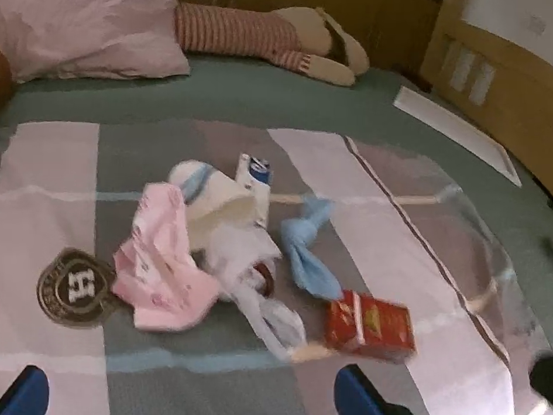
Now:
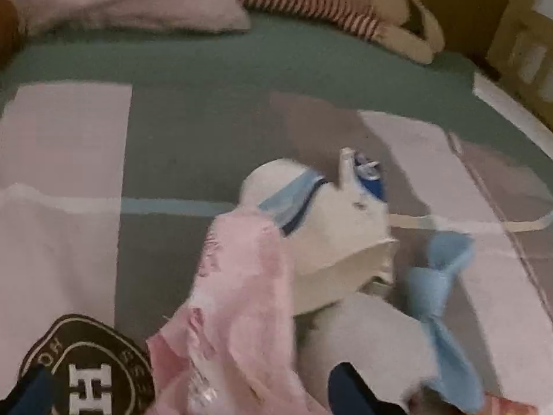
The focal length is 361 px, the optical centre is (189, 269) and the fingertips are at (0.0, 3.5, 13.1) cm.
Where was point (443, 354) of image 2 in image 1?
[306, 265]
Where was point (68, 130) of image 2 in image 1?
[58, 153]
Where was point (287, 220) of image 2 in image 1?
[192, 192]
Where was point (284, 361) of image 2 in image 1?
[183, 250]
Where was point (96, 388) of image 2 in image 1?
[85, 282]
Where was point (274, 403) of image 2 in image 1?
[179, 271]
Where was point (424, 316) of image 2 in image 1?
[292, 245]
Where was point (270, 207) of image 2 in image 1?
[183, 186]
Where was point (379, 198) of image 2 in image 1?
[264, 183]
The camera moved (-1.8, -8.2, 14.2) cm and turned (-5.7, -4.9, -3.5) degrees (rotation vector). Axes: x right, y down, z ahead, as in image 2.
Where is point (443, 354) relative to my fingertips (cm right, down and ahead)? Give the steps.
In image 1: (306, 265)
Lens distortion: too large to triangulate
Depth ≈ 18.0 cm
Right of the camera ≈ 15.9 cm
Down from the camera ≈ 5.3 cm
From the fingertips = (right, down, depth) - fingertips = (15.9, 5.3, 18.0) - (0.0, 3.5, 13.1) = (15.9, 1.8, 4.9) cm
Is that point where the fingertips would close? no
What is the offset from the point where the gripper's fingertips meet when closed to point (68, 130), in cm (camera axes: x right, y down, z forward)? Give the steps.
In image 1: (58, 153)
Lens distortion: too large to triangulate
Depth ≈ 29.2 cm
Right of the camera ≈ -10.8 cm
Down from the camera ≈ -12.4 cm
From the fingertips = (right, down, depth) - fingertips = (-10.8, -12.4, 29.2) - (0.0, 3.5, 13.1) = (-10.8, -15.9, 16.1) cm
Is that point where the fingertips would close? no
